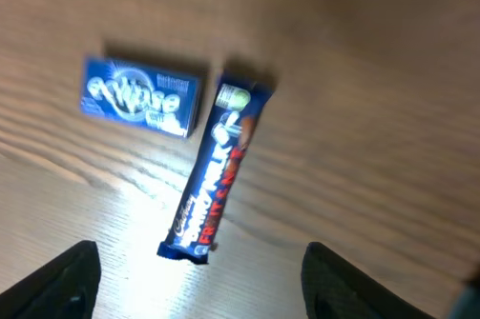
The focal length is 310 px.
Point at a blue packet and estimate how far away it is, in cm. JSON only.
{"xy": [243, 95], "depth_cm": 19.1}
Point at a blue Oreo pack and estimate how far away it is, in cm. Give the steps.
Pixel: (145, 96)
Endpoints: (85, 81), (196, 109)
Span in the image = sqrt((196 - 85)^2 + (109 - 81)^2) = 114 px
Physical span: about 7.6 cm
Depth = focal length * physical span / span in the image = 310 * 7.6 / 114 = 20.7 cm
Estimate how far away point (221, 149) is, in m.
0.20
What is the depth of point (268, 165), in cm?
21.7
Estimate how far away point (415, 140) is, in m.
0.20
